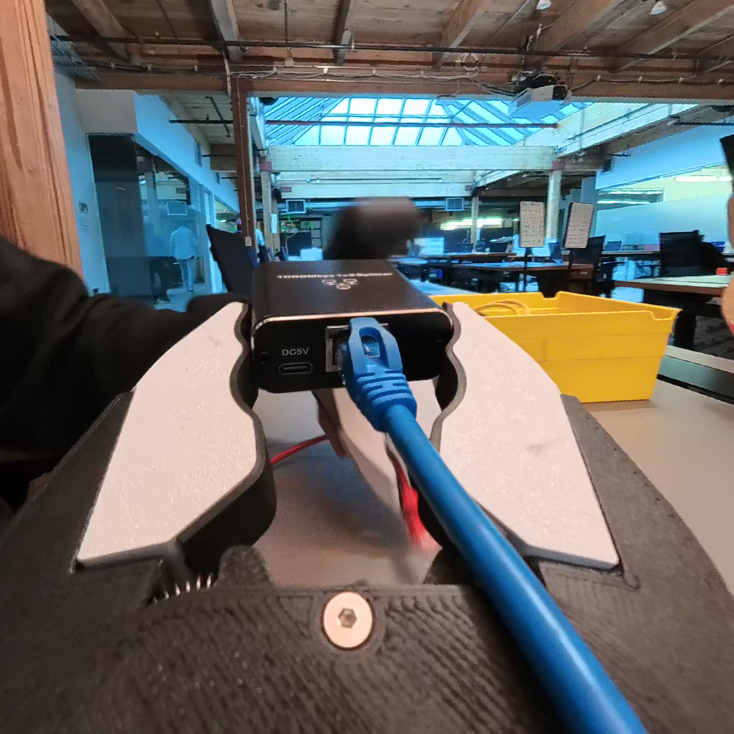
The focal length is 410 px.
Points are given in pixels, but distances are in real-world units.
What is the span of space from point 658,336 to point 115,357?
534 millimetres

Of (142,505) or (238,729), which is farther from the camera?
(142,505)

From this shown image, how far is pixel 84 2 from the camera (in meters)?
3.29

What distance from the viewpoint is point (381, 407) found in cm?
8.9

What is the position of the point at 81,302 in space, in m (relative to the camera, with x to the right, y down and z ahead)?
(-0.272, -0.063, 0.376)

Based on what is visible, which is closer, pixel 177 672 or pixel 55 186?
pixel 177 672

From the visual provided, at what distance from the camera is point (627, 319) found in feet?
1.41

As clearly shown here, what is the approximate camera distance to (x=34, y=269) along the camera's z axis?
0.34 meters

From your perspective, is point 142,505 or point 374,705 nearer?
point 374,705

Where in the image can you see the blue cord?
(494, 559)

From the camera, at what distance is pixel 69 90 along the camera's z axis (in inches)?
165.04

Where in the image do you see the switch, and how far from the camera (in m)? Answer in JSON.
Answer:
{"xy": [329, 298], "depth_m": 0.113}

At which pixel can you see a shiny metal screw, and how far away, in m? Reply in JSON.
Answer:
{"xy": [346, 620], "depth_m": 0.055}

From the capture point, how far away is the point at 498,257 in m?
4.45

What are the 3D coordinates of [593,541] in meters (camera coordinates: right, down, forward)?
(0.034, 0.026, 0.067)

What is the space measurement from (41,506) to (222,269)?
4.367 feet

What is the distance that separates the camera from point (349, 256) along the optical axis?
22.3 cm

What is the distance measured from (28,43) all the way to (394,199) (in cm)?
90.1

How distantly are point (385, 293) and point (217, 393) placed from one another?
5.5 centimetres

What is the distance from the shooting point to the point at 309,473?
0.33 metres
